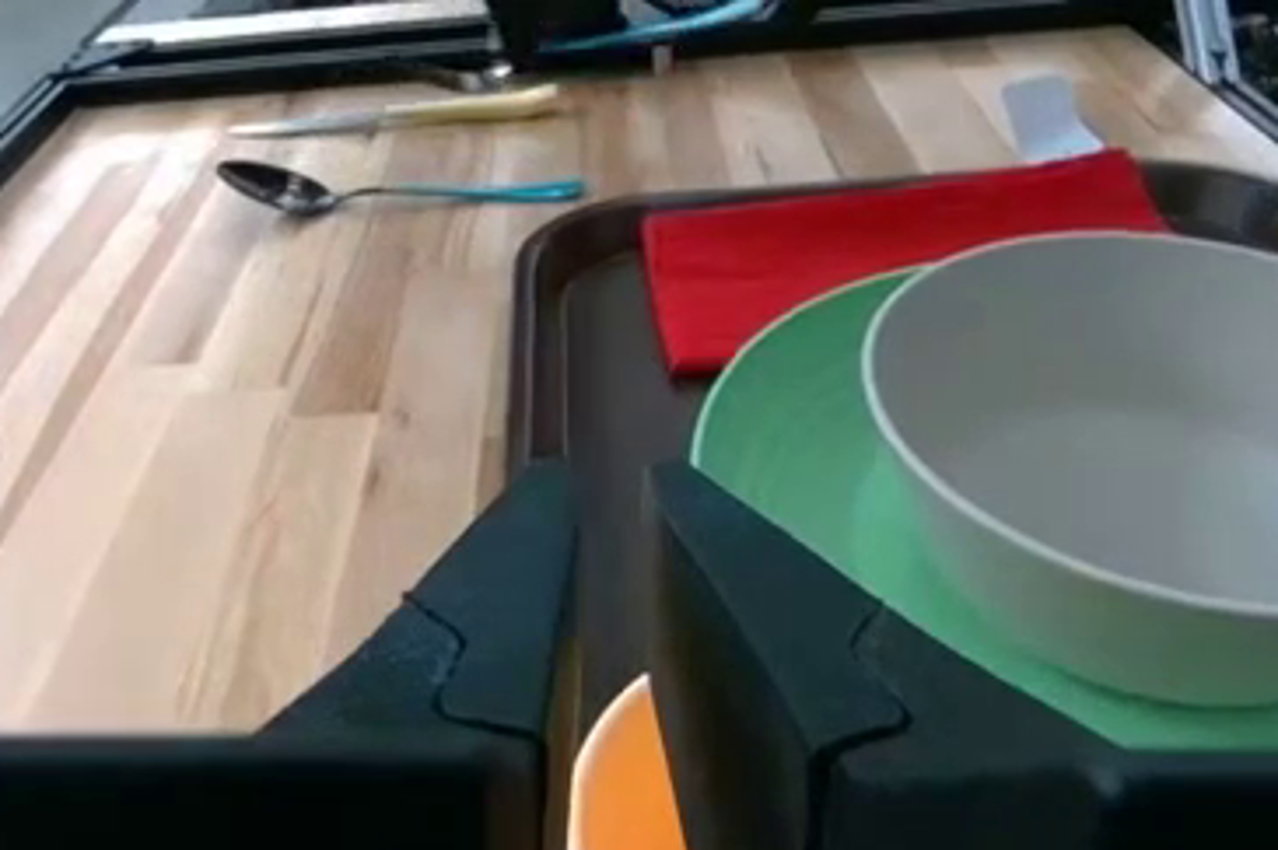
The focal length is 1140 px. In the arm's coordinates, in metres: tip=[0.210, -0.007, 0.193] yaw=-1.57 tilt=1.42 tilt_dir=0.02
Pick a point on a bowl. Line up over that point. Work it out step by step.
Bowl: at (1237, 473)
Where the gripper would land: below the picture
Error right in the picture ≈ 0.208 m
Error up in the picture ≈ 0.213 m
Picture right, in the arm's axes = (cos(yaw), sin(yaw)) = (cos(-1.57), sin(-1.57)) = (0.001, -1.000)
Picture up, in the arm's axes = (-sin(yaw), cos(yaw)) = (1.000, 0.001)
Move = error right × picture right + error up × picture up = 0.208 × (0.001, -1.000) + 0.213 × (1.000, 0.001) = (0.213, -0.208) m
New position = tip + move = (0.210, -0.007) + (0.213, -0.208) = (0.423, -0.215) m
Length of the move = √(0.213² + (-0.208)²) = 0.298 m
Lined up before the move (within 0.02 m)? 0.298 ≥ 0.02, so no
